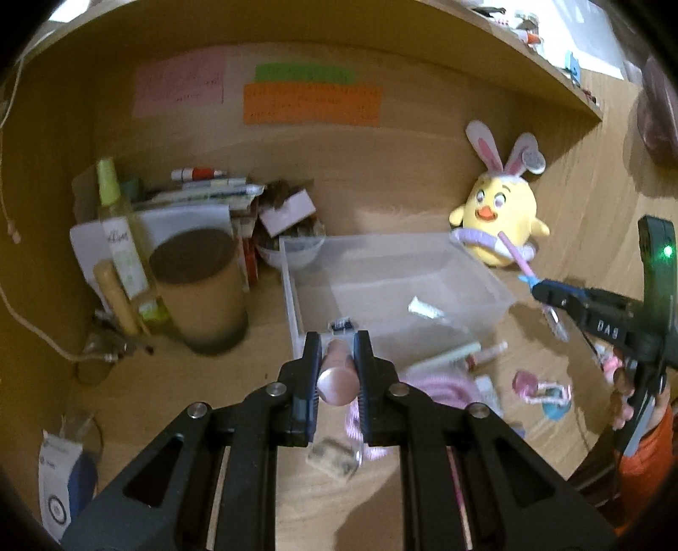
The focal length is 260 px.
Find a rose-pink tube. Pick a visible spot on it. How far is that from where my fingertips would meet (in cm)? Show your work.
Where the fingertips would meet: at (338, 342), depth ≈ 13.1 cm
Rose-pink tube: at (337, 382), depth ≈ 8.5 cm
Ahead = object depth − fingertip depth = 8.5 − 13.1 = -4.6 cm
Right of the fingertips ≈ 0.0 cm
Down from the fingertips ≈ 0.2 cm
Total distance = √(ahead² + right² + down²) = √((-4.6)² + 0.0² + 0.2²) = 4.6 cm
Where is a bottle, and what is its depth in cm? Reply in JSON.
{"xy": [123, 237], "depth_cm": 18.8}
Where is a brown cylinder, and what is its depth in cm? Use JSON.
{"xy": [199, 288], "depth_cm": 20.2}
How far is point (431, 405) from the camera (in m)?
0.066
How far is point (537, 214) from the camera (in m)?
0.404
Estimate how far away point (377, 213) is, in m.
0.465
